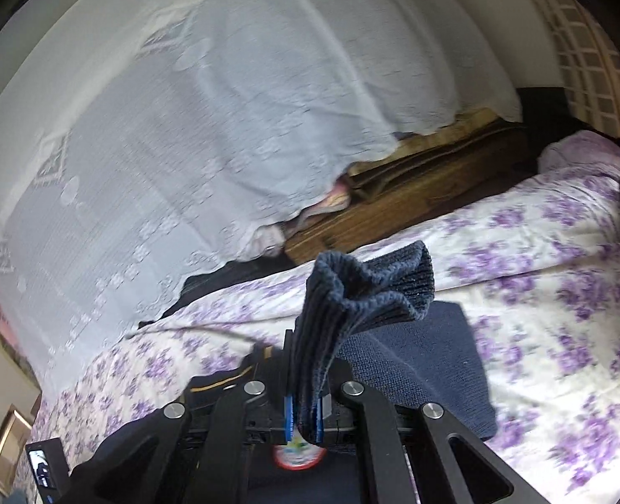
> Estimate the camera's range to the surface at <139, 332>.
The z-distance from the camera to the surface at <139, 332> is 0.522 m.
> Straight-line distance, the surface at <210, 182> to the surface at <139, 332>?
A straight line from the surface at <210, 182> to the surface at <139, 332> would be 0.409 m long.
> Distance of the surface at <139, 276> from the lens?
From where the picture was taken, the surface at <139, 276> is about 0.557 m away.
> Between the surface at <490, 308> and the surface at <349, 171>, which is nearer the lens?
In the comparison between the surface at <349, 171> and the surface at <490, 308>, the closer to the camera is the surface at <490, 308>.
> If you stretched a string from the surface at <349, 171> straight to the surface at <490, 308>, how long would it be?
From the surface at <349, 171> to the surface at <490, 308> it is 0.376 m.
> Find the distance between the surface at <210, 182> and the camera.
In camera coordinates, the surface at <210, 182> has a depth of 0.495 m.
